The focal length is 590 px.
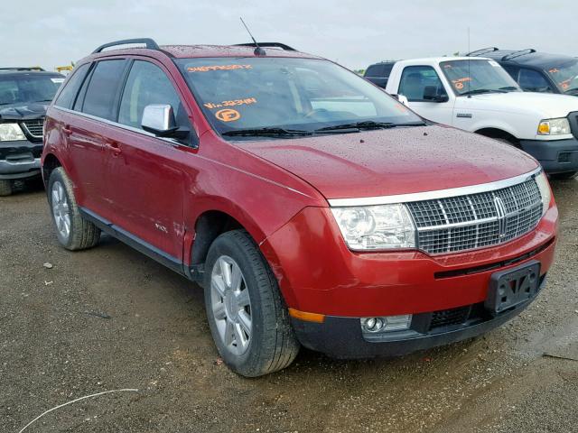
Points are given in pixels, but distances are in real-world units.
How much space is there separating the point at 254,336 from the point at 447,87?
5.73m

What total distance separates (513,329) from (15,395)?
2.89m

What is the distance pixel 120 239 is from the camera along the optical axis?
4441 millimetres

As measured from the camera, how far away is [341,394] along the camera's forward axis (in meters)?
3.02

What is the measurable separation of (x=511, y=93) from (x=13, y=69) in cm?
817

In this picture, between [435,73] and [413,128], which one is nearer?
[413,128]

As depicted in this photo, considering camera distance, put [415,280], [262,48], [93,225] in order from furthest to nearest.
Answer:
[93,225], [262,48], [415,280]

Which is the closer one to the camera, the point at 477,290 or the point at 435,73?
the point at 477,290

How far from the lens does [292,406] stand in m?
2.93

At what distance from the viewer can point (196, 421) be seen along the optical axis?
2.83m

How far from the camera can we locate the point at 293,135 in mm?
3373

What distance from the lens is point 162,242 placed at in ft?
12.4

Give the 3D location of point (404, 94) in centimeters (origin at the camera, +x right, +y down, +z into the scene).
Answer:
(163, -173, 832)

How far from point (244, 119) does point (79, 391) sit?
1.76 m

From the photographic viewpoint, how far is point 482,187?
2.76 metres

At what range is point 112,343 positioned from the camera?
3674mm

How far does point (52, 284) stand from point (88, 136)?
123cm

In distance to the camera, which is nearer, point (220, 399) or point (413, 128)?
point (220, 399)

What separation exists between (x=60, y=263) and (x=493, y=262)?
12.9ft

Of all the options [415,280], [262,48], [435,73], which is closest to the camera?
[415,280]

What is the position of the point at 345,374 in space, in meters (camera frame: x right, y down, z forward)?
(0.31, 0.86, 3.21)

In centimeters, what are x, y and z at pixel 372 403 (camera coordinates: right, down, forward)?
(42, 93, 293)

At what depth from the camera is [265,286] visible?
284 cm
